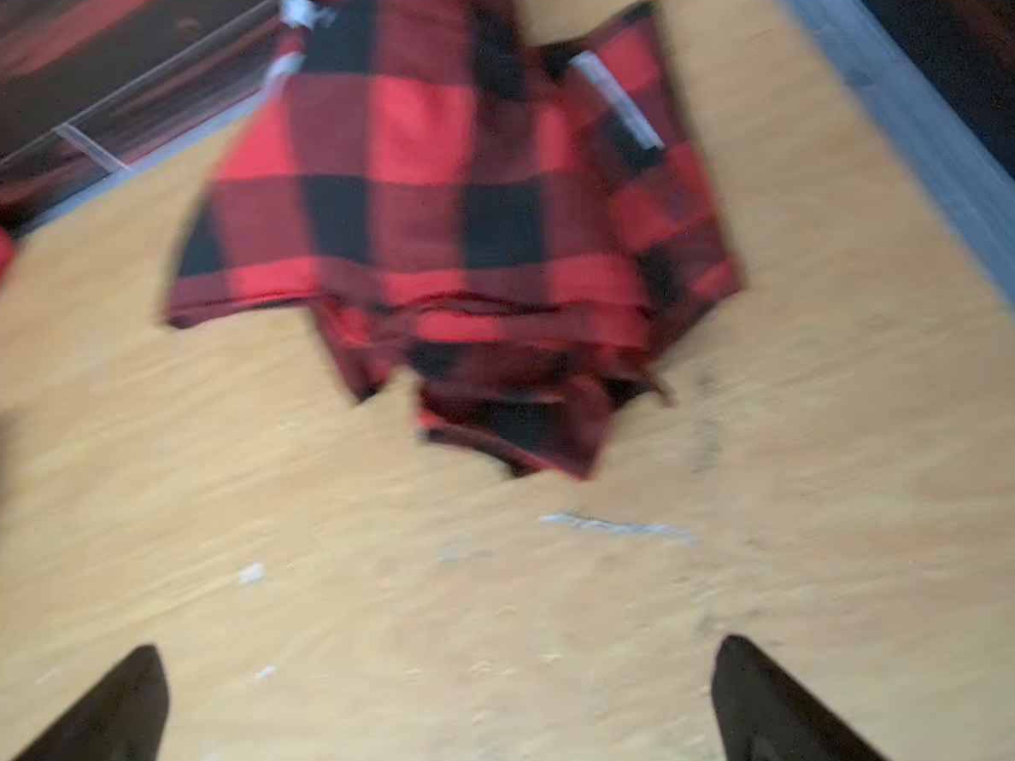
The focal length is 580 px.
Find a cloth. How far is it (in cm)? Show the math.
Pixel: (454, 195)
Endpoints: (271, 85), (733, 291)
Span in pixels = sqrt((733 - 271)^2 + (291 - 85)^2) = 506 px
Physical span: about 21.8 cm
Depth = focal length * physical span / span in pixels = 580 * 21.8 / 506 = 25.0 cm
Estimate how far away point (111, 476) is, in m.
0.343
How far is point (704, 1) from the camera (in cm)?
32.0
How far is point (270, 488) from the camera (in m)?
0.302
